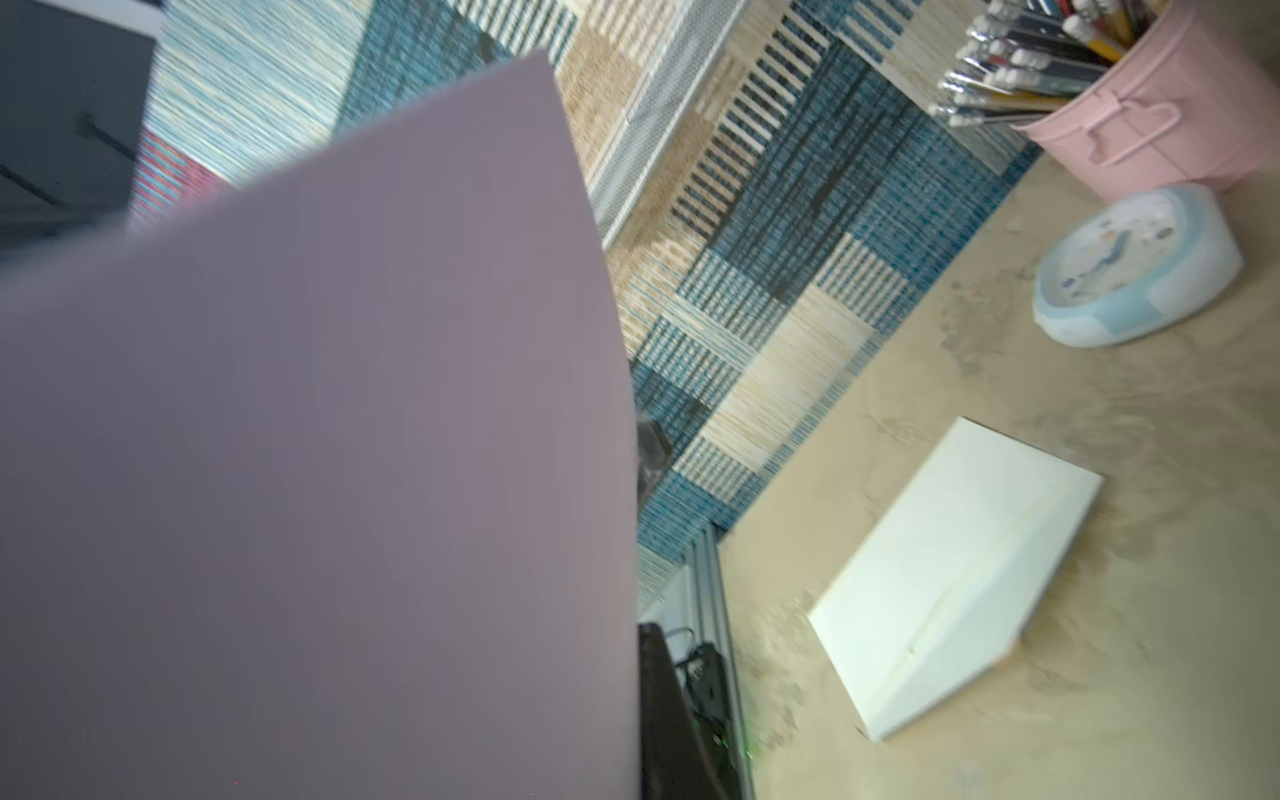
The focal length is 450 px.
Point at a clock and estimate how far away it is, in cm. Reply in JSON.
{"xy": [1136, 266], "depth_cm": 28.5}
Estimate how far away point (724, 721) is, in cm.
45.6
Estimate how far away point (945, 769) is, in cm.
27.2
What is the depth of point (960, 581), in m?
0.319
